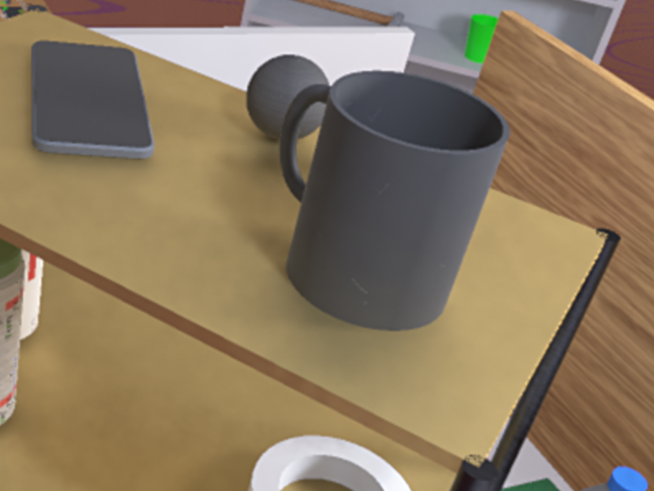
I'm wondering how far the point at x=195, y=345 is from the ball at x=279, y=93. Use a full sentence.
Taking depth into account, the ball at x=279, y=93 and the point at x=195, y=345 are 10.4 inches apart.
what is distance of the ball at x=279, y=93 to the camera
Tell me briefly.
The ball at x=279, y=93 is at a depth of 25.5 inches.
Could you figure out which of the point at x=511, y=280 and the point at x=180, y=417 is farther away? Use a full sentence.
In this photo, of the point at x=511, y=280 and the point at x=180, y=417, the more distant one is the point at x=180, y=417.
